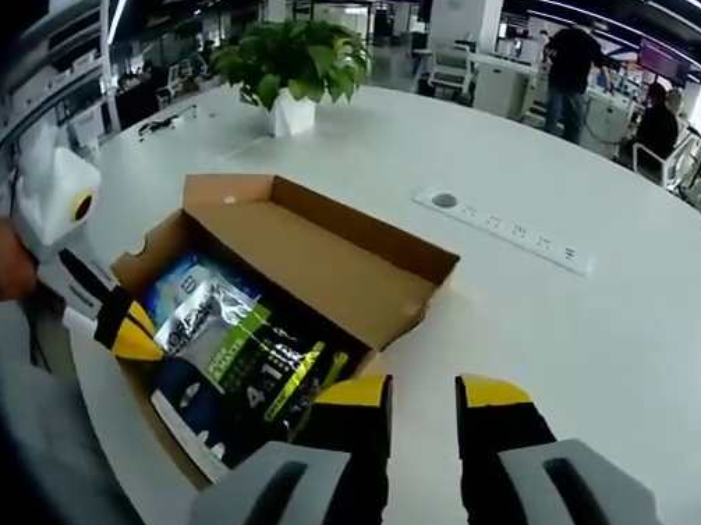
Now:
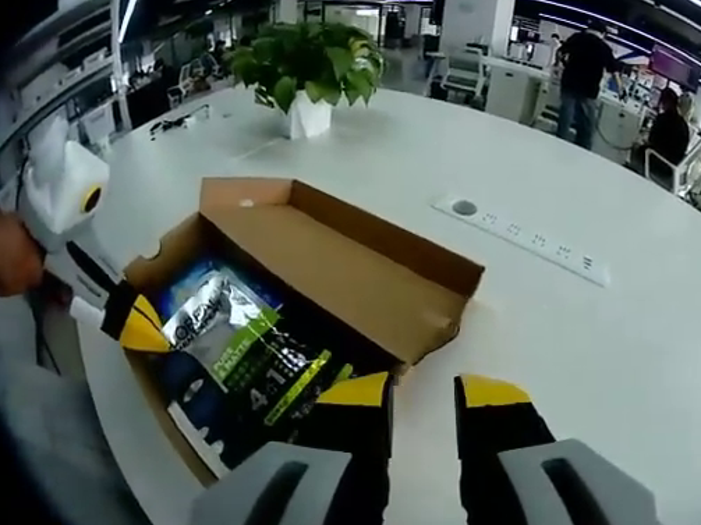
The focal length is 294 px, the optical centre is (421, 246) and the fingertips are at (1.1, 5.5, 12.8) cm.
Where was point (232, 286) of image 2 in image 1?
[221, 288]
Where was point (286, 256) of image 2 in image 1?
[265, 250]
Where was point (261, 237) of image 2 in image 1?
[243, 233]
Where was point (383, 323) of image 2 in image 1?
[361, 314]
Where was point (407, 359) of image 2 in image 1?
[374, 346]
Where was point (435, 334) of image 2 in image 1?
[406, 322]
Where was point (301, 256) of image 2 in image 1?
[280, 250]
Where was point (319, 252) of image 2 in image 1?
[299, 246]
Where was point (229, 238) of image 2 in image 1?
[212, 234]
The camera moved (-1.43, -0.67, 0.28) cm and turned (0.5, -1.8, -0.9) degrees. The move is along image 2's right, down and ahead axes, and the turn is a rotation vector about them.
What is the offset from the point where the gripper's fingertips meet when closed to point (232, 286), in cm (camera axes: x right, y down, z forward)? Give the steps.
Match in image 1: (221, 288)
Lens distortion: too large to triangulate
Depth ≈ 22.1 cm
Right of the camera ≈ -16.8 cm
Down from the camera ≈ 3.5 cm
From the fingertips = (right, down, depth) − fingertips = (-16.8, 3.5, 22.1) − (1.1, 5.5, 12.8) = (-17.9, -2.0, 9.3) cm
Between the fingers? no
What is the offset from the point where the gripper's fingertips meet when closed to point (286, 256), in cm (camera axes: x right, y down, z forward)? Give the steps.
Match in image 1: (265, 250)
Lens distortion: too large to triangulate
Depth ≈ 25.4 cm
Right of the camera ≈ -12.6 cm
Down from the camera ≈ 0.9 cm
From the fingertips = (right, down, depth) − fingertips = (-12.6, 0.9, 25.4) − (1.1, 5.5, 12.8) = (-13.7, -4.6, 12.6) cm
Between the fingers? no
